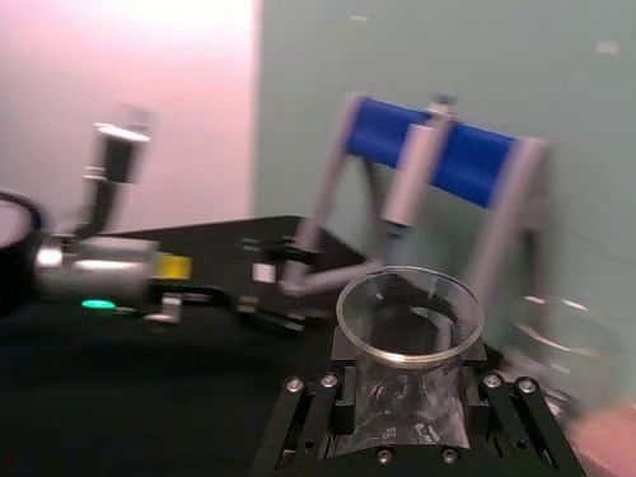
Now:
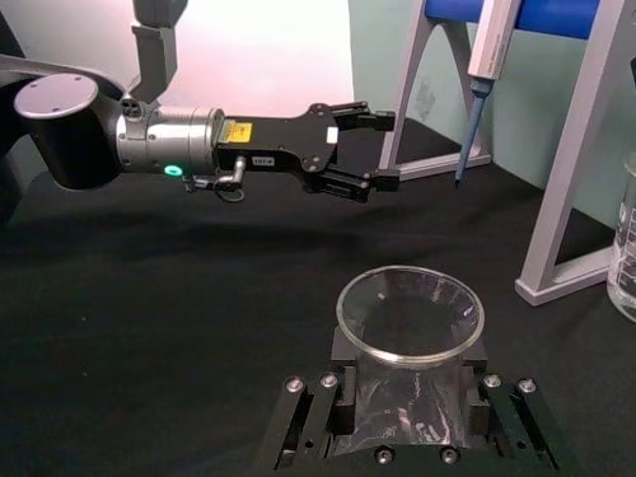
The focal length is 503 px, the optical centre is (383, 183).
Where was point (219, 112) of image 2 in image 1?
[157, 250]
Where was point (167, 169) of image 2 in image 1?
[86, 303]
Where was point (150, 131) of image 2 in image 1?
[78, 266]
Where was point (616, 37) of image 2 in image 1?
[515, 217]
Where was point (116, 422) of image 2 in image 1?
out of view
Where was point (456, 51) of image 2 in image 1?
[367, 177]
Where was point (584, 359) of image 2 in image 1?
out of view
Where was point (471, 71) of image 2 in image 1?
[391, 218]
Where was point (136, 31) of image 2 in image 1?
[94, 181]
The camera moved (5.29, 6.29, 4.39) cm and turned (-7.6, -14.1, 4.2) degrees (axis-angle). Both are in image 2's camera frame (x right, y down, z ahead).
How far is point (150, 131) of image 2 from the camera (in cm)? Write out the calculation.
Same point in image 1: (78, 266)
Lens distortion: small
With the camera's turn undone = (78, 266) rotated by (7.6, 14.1, -4.2) degrees = (234, 209)
Shift in x = 234 - 150 = 84 px
Pixels from centre = 234 - 383 = -149 px
Depth = (focal length · move right - pixels from centre · move ahead) / shift = (503 · 5.29 - (-149) · 4.39) / 84 = (2660.87 - (-654.11)) / 84 = 3314.98 / 84 = 39.5 cm
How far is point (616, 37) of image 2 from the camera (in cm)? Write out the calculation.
Same point in image 1: (515, 217)
Lens distortion: small
With the camera's turn undone = (515, 217) rotated by (7.6, 14.1, -4.2) degrees = (660, 134)
Shift in y = 134 - 37 = 97 px
Pixels from centre = 134 - 183 = -49 px
Depth = (focal length · move down - pixels from centre · move ahead) / shift = (503 · 6.29 - (-49) · 4.39) / 97 = (3163.87 - (-215.11)) / 97 = 3378.98 / 97 = 34.8 cm
